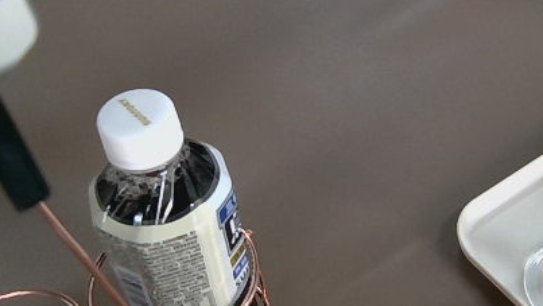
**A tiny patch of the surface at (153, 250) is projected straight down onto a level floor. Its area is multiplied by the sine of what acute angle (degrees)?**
8

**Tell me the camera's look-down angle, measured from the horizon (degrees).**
48

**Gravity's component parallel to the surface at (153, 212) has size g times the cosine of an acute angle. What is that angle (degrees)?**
48

